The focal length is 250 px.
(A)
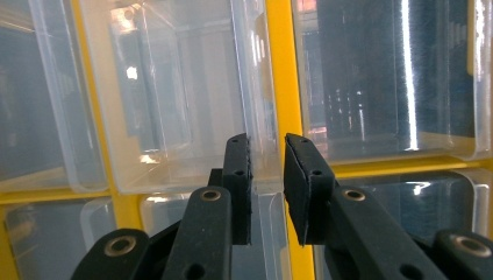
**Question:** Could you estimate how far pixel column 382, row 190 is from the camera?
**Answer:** 108 mm.

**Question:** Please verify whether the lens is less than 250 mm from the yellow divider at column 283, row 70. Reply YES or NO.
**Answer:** YES.

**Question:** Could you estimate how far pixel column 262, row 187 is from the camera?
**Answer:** 103 mm.

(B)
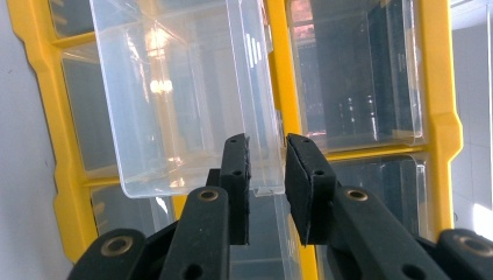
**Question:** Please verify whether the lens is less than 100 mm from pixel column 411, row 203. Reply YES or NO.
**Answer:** NO.

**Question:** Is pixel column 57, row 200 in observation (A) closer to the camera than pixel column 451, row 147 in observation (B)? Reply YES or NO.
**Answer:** YES.

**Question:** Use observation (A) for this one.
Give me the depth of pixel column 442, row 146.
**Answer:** 126 mm.

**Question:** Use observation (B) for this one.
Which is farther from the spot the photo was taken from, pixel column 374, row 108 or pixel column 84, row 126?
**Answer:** Pixel column 84, row 126.

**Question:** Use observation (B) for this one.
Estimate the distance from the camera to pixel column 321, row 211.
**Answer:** 76 mm.

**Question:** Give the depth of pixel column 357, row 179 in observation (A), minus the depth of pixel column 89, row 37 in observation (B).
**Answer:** -94 mm.

